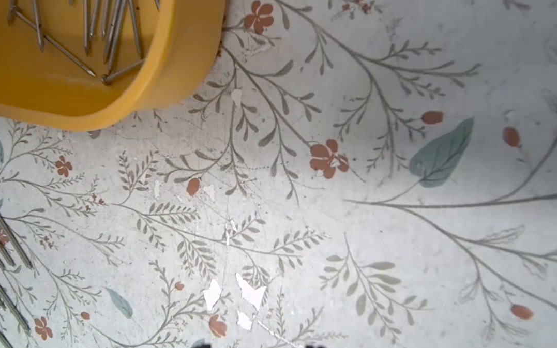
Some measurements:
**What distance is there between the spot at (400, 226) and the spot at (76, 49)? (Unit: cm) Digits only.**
21.7

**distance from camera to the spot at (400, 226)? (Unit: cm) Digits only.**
17.2

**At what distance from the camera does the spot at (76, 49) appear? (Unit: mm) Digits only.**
215

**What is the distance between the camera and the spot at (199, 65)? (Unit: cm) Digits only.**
16.7

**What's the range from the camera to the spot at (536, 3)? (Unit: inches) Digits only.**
5.7

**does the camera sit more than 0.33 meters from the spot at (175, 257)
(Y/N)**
N

